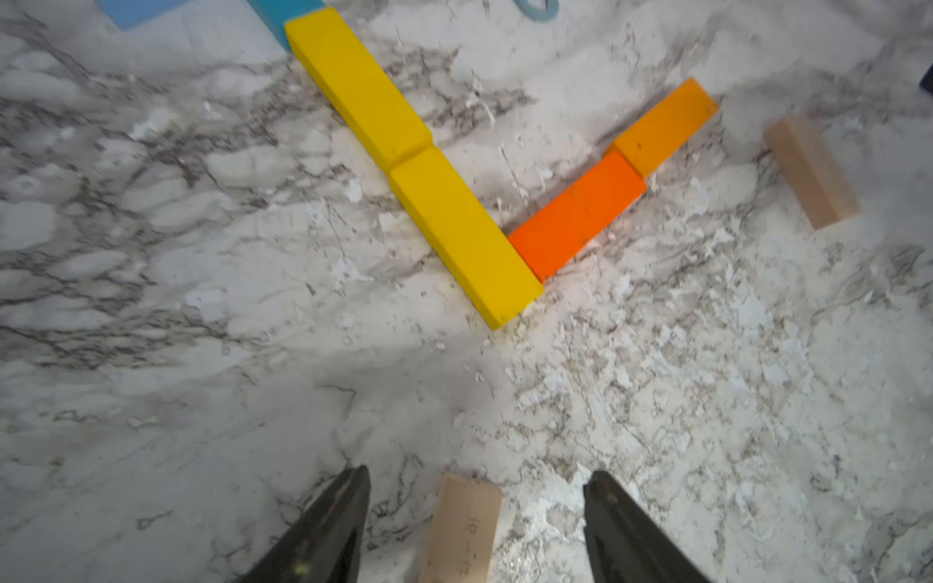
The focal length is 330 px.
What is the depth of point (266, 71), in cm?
17.7
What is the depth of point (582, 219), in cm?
17.6
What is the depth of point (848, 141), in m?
0.26
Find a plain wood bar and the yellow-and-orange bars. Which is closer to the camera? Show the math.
Plain wood bar: pixel (462, 529), depth ≈ 13.6 cm
Yellow-and-orange bars: pixel (464, 237), depth ≈ 15.9 cm
Compare the depths: 13.6 < 15.9
Answer: plain wood bar
